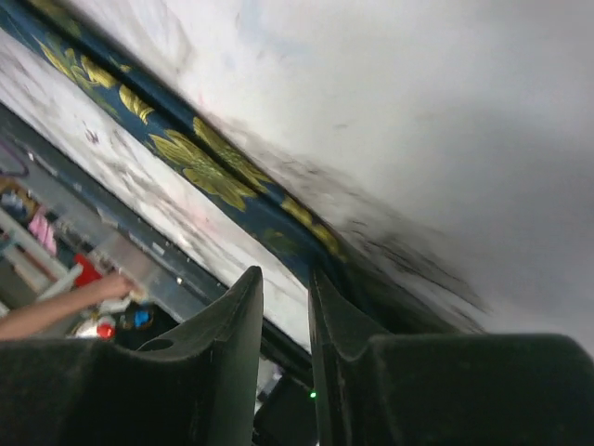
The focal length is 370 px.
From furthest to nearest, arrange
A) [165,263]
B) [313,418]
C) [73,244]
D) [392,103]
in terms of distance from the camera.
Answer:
1. [73,244]
2. [165,263]
3. [313,418]
4. [392,103]

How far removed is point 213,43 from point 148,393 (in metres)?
0.10

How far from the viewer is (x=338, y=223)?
133 mm

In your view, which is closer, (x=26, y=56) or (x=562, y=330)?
(x=562, y=330)

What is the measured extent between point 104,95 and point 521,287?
0.16m

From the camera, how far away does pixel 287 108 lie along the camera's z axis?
0.11 meters

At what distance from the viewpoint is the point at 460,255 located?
0.346ft

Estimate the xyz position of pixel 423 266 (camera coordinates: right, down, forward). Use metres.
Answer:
(0.041, 0.014, 0.120)

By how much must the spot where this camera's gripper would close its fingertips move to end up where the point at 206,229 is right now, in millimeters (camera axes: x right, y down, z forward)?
(-54, -16, 88)

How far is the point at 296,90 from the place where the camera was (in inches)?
3.88

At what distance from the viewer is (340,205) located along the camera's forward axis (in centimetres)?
12.5

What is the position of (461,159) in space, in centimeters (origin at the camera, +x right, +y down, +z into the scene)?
(3.7, -1.5, 8.2)

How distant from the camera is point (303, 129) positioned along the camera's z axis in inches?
4.27

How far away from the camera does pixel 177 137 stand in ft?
0.45

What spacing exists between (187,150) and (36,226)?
2.33m

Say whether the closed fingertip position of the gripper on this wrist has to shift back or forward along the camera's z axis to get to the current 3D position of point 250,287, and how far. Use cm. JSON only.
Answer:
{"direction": "back", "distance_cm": 3.3}

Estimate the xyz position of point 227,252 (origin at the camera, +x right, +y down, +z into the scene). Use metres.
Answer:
(-0.048, 0.018, 0.243)

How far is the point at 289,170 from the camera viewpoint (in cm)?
12.8

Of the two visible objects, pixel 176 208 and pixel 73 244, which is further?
pixel 73 244

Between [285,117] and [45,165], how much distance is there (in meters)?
0.44

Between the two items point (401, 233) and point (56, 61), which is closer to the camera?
point (401, 233)

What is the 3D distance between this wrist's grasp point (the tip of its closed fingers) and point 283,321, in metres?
0.14

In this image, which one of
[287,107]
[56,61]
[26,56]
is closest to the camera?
[287,107]

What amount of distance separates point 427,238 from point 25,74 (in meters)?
0.28

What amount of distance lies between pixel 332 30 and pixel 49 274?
7.548ft

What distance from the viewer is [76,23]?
138mm

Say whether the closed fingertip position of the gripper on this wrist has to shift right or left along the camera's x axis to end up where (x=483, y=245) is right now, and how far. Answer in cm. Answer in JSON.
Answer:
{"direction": "right", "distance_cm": 5.5}
